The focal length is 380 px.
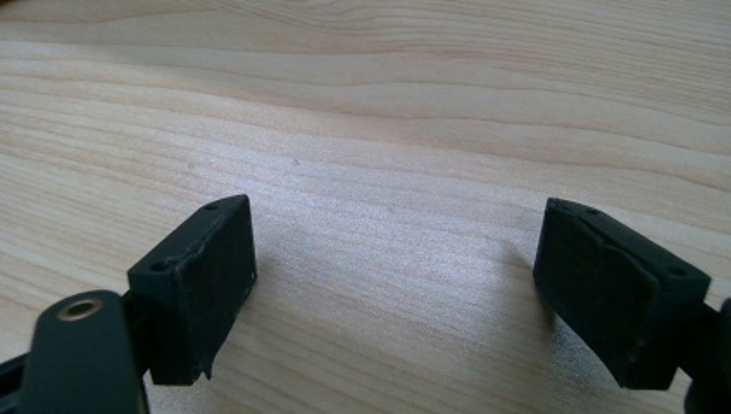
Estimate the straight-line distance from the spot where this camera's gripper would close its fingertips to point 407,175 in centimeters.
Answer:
1.8

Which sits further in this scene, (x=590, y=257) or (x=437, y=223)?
(x=437, y=223)

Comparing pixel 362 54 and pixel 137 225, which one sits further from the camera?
pixel 362 54

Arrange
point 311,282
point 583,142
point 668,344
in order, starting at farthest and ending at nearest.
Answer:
1. point 583,142
2. point 311,282
3. point 668,344

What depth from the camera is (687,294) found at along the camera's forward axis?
0.058 meters

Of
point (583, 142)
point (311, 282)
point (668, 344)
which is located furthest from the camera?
point (583, 142)

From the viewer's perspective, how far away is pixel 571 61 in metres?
0.142

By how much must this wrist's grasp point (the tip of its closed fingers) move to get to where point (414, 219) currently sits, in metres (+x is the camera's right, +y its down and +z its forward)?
(0.006, -0.003, -0.002)

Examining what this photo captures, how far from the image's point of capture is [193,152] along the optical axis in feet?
0.397

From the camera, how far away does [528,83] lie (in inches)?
5.36

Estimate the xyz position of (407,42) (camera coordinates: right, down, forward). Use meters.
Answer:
(0.017, -0.064, 0.146)

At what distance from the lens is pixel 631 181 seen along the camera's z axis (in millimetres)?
117

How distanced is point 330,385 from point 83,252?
0.258ft

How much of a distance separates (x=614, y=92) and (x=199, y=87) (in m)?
0.150

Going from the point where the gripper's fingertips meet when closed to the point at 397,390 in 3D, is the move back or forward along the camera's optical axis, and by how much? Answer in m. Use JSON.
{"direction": "back", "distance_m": 0.023}

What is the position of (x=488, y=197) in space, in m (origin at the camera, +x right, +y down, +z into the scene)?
(0.038, -0.003, 0.114)

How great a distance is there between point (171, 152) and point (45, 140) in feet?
0.141

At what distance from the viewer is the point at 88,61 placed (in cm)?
14.0

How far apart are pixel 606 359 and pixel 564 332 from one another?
0.028 meters

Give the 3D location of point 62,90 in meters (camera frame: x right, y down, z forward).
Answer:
(-0.108, -0.042, 0.133)

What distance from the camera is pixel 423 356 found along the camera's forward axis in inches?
3.66

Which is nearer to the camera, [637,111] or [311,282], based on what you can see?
[311,282]

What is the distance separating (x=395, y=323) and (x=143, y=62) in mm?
131

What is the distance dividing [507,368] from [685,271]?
47 mm

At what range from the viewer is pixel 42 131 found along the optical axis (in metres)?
0.124

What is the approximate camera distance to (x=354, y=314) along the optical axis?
98mm

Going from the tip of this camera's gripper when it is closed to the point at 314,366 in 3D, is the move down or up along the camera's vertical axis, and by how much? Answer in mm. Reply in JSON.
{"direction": "down", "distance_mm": 33}
